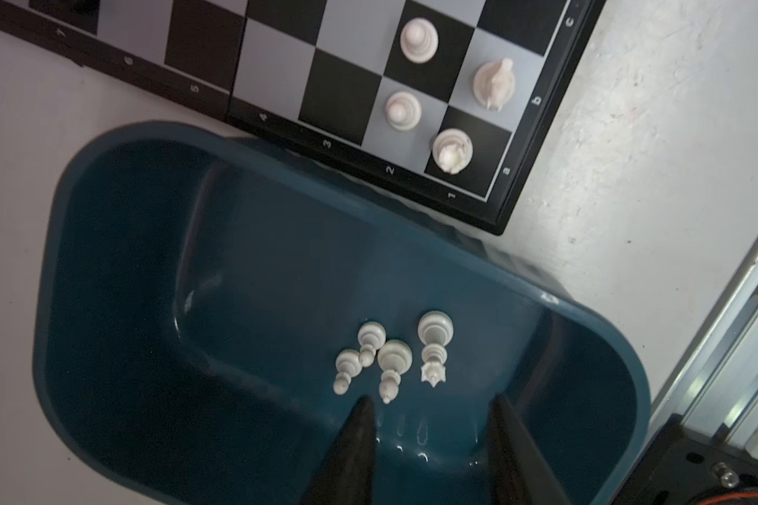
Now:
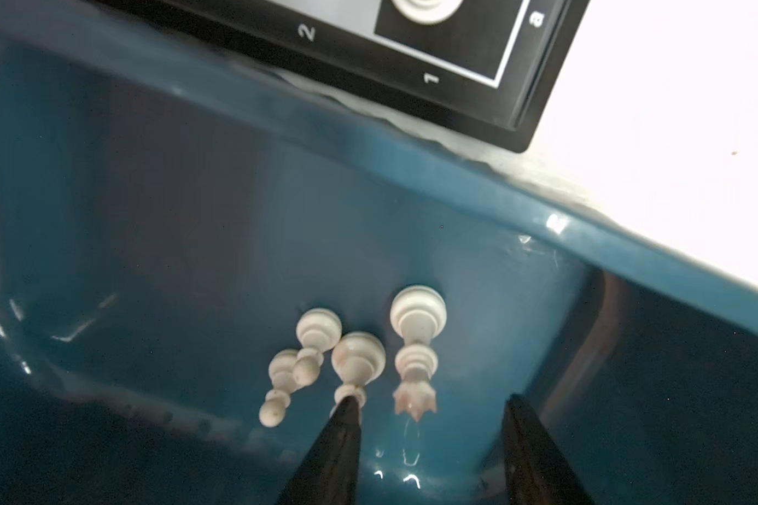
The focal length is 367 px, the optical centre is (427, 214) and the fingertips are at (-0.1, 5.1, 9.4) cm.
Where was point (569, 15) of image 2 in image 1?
[523, 169]
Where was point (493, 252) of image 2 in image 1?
[484, 295]
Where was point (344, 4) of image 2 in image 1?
[410, 159]
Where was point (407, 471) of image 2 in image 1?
[419, 449]
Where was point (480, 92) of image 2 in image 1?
[477, 203]
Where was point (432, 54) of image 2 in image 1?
[452, 184]
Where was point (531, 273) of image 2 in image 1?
[506, 308]
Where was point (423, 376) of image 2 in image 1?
[438, 361]
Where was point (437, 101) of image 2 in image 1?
[454, 207]
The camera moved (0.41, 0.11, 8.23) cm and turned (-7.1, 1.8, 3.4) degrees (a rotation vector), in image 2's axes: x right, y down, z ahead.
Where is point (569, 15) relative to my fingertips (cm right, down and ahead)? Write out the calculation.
Same point in image 1: (523, 169)
Lens distortion: small
Corrected for the turn = (523, 169) rotated by (7.1, -1.8, -3.4) degrees = (509, 117)
Disparity in y = 117 - 15 = 102 px
Pixels from centre = 117 - 214 = -97 px
Depth = (focal length · move down - pixels from centre · move ahead) / disparity = (367 · 0.11 - (-97) · 8.23) / 102 = (40.37 - (-798.31)) / 102 = 838.68 / 102 = 8.2 cm
Right of the camera ≈ 3.2 cm
Down from the camera ≈ -4.2 cm
From the fingertips = (right, down, depth) - fingertips = (3.2, -4.2, 8.2) - (-0.1, 5.1, 9.4) = (3.3, -9.3, -1.2) cm
Is that point where the fingertips would close? no
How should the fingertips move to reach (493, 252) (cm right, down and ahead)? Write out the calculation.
Same point in image 1: (484, 295)
Lens distortion: small, but non-square pixels can throw off triangulation
Depth ≈ 12.6 cm
Right of the camera = (x - centre x) · depth / focal length = (493 - 427) · 12.6 / 367 = 2.3 cm
Down from the camera = (y - centre y) · depth / focal length = (252 - 214) · 12.6 / 367 = 1.3 cm
From the fingertips = (right, down, depth) - fingertips = (2.3, 1.3, 12.6) - (-0.1, 5.1, 9.4) = (2.4, -3.8, 3.2) cm
Is that point where the fingertips would close? no
